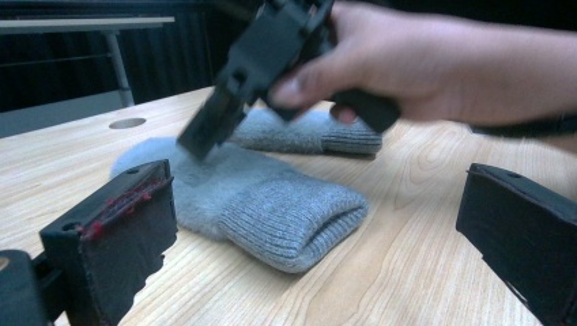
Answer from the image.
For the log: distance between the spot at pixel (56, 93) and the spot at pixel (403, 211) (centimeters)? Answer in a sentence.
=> The distance is about 169.1 cm.
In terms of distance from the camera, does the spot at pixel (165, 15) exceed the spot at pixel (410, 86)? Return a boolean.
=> True
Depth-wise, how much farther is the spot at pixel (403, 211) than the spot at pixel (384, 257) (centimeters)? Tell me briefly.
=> By about 4.2 cm.
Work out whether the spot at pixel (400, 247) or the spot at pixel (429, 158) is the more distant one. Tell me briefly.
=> the spot at pixel (429, 158)
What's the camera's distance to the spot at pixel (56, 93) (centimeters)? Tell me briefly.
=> 137.8 cm or so.
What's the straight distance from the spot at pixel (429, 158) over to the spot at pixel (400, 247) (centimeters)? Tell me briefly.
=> approx 14.8 cm
